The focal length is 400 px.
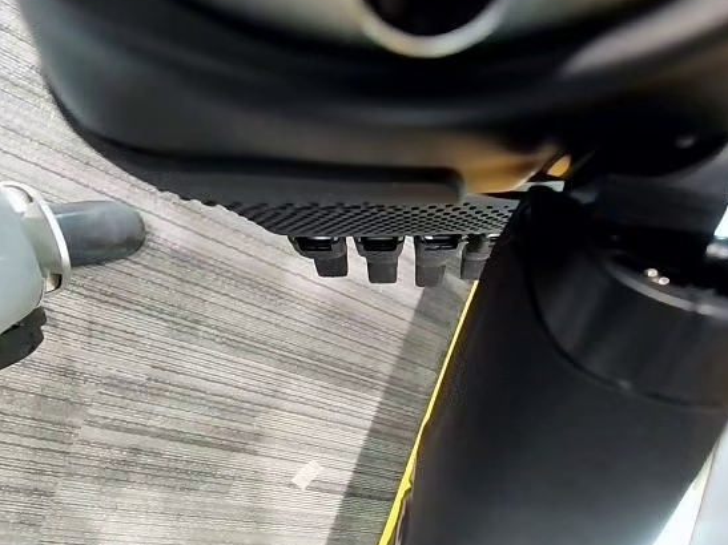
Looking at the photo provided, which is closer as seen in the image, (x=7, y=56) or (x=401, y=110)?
(x=401, y=110)

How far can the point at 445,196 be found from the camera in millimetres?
78

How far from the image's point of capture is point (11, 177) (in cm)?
44.6

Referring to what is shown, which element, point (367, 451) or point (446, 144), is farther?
point (367, 451)

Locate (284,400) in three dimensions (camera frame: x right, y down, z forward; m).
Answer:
(-0.105, 0.172, 0.551)

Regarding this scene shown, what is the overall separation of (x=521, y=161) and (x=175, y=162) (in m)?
0.057

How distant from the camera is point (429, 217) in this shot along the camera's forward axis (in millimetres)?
105

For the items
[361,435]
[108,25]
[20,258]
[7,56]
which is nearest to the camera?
[108,25]

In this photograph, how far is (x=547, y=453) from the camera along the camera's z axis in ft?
0.200

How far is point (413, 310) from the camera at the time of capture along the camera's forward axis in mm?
618

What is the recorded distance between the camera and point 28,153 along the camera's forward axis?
1.479ft

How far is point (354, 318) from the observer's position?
57.9 centimetres

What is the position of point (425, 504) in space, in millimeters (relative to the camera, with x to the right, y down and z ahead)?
(12, 46, 79)

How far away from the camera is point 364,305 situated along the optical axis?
582 millimetres

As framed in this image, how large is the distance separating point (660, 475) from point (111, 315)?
53.3cm

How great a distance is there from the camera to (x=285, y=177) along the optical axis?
0.075 meters

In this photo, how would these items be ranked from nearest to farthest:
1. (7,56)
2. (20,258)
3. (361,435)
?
(20,258), (7,56), (361,435)

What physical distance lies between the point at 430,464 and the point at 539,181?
0.057 metres

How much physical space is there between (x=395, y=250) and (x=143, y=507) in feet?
1.683

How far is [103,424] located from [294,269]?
0.273 m

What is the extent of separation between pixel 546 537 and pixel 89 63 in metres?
0.099

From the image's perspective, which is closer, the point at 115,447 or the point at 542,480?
the point at 542,480

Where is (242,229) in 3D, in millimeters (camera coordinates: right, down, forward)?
(-148, -53, 516)
